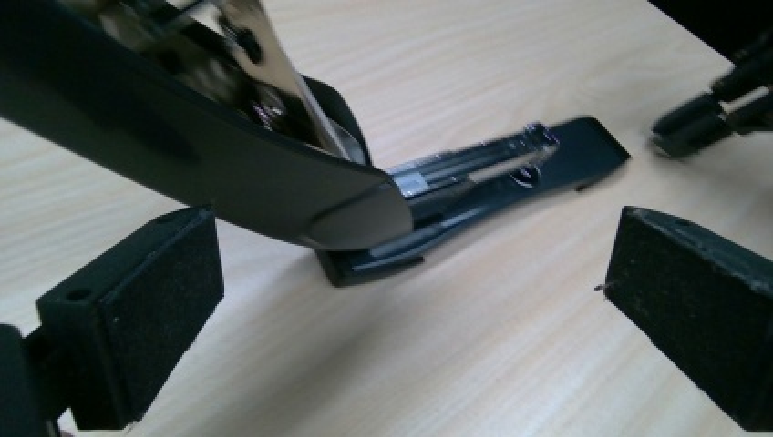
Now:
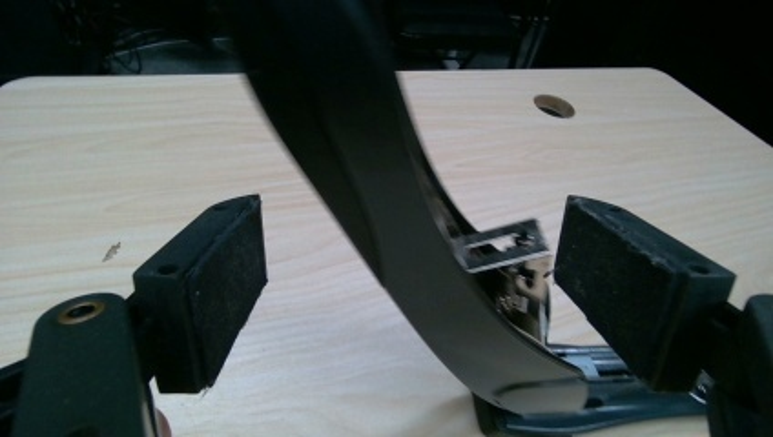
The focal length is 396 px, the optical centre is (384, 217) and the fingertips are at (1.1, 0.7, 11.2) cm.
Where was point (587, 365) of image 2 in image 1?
[417, 180]
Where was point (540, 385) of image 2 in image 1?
[349, 203]
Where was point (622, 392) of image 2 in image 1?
[455, 198]
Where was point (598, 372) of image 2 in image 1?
[428, 183]
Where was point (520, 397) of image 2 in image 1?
[334, 226]
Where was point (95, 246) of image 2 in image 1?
out of view
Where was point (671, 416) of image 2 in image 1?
[502, 207]
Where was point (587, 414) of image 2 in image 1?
[434, 231]
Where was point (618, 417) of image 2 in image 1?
[461, 226]
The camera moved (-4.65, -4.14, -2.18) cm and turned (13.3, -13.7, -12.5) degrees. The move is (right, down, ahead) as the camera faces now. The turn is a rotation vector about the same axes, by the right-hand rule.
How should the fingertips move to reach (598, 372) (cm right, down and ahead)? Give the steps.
Match in image 1: (428, 183)
Lens distortion: small
Corrected for the turn = (428, 183) rotated by (-13.3, 13.7, 12.5) degrees = (526, 298)
Shift in y = 298 − 372 = -74 px
Pixels from centre = 298 − 217 = 81 px
Depth = (focal length × move down − pixels from centre × move ahead) / shift = (396 × (-4.14) − 81 × (-2.18)) / (-74) = (-1639.44 − (-176.58)) / (-74) = -1462.86 / (-74) = 19.8 cm
Right of the camera ≈ 10.9 cm
Down from the camera ≈ 7.8 cm
Offset = (right, down, depth) − fingertips = (10.9, 7.8, 19.8) − (1.1, 0.7, 11.2) = (9.8, 7.1, 8.6) cm
Is that point where the fingertips would close? no
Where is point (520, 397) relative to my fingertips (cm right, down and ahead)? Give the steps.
Match in image 1: (334, 226)
Lens distortion: small
Corrected for the turn = (334, 226) rotated by (-13.3, 13.7, 12.5) degrees = (418, 319)
Shift in x = 418 − 520 = -102 px
Pixels from centre = 418 − 384 = 34 px
Depth = (focal length × move right − pixels from centre × move ahead) / shift = (396 × (-4.65) − 34 × (-2.18)) / (-102) = (-1841.4 − (-74.12)) / (-102) = -1767.28 / (-102) = 17.3 cm
Right of the camera = (x − centre x) × depth / focal length = (520 − 384) × 17.3 / 396 = 5.9 cm
Down from the camera = (y − centre y) × depth / focal length = (397 − 217) × 17.3 / 396 = 7.9 cm
Offset = (right, down, depth) − fingertips = (5.9, 7.9, 17.3) − (1.1, 0.7, 11.2) = (4.8, 7.2, 6.1) cm
Is that point where the fingertips would close? no
